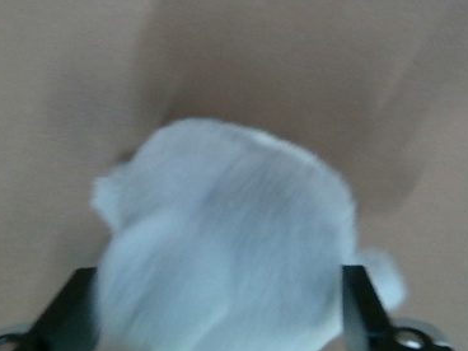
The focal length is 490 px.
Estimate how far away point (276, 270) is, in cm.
14.1
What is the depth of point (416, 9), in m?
0.179
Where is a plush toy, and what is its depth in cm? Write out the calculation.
Location: (232, 221)
Edge pixels: (102, 340), (339, 175)
Apparent span = √((339 - 102)² + (340 - 175)²) = 289 px
Actual span ≈ 8.9 cm
Depth = focal length · actual span / apparent span = 490 · 8.9 / 289 = 15.1 cm
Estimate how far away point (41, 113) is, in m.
0.189
